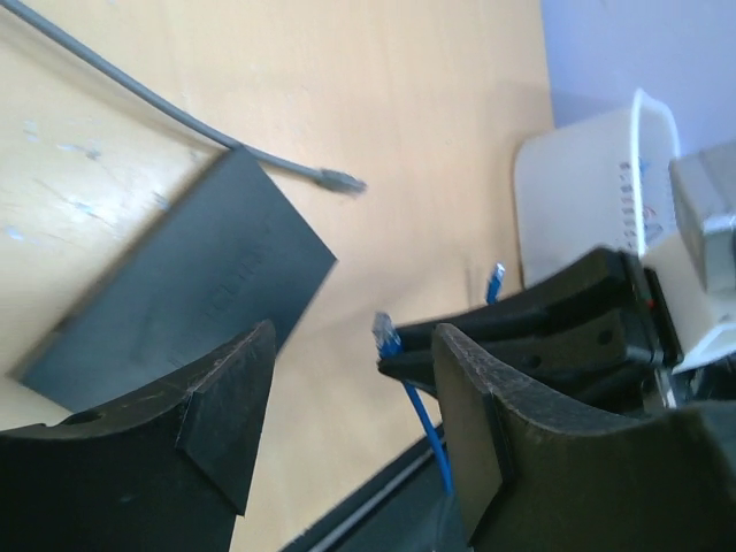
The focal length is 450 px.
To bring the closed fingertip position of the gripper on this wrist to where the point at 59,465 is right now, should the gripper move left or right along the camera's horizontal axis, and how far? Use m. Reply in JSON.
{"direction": "left", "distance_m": 0.028}

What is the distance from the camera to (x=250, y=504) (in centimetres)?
28.1

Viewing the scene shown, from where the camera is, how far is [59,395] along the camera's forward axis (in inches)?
7.55

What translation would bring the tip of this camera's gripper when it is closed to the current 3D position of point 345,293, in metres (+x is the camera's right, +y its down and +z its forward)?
(-0.014, -0.008, 0.197)

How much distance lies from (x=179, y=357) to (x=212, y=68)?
0.564ft

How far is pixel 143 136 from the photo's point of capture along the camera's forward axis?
239mm

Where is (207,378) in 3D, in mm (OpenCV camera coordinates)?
(-35, 20, 95)

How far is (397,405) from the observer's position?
390 millimetres

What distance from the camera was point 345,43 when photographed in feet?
1.161

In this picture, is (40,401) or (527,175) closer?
(40,401)

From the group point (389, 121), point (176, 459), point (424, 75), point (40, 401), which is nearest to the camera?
point (176, 459)

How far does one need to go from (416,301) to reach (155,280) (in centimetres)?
24.4

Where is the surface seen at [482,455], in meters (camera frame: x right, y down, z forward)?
(0.021, 0.033, 0.085)

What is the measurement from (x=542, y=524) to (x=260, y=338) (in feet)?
0.299

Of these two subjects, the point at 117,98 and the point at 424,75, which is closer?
the point at 117,98

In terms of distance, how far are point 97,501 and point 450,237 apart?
1.387ft

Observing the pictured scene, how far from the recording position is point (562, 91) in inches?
27.40

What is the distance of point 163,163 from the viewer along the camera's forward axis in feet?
0.811

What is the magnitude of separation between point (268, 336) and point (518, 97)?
56.7 cm

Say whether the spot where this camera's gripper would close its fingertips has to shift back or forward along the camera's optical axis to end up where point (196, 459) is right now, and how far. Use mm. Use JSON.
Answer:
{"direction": "back", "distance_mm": 66}

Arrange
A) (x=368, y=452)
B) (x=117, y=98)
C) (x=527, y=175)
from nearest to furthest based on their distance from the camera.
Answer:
1. (x=117, y=98)
2. (x=368, y=452)
3. (x=527, y=175)

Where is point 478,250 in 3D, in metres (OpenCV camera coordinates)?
(0.120, -0.036, 0.501)

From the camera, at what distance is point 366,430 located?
1.184 feet

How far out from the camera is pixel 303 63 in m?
0.321

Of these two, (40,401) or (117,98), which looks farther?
(117,98)

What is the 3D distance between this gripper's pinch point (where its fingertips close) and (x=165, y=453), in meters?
0.084
